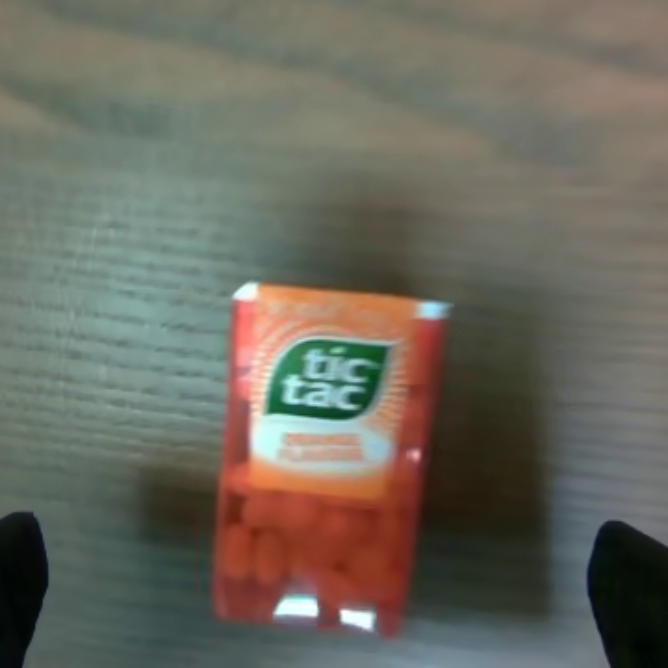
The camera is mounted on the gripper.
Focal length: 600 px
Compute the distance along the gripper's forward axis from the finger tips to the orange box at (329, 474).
1.2 cm.
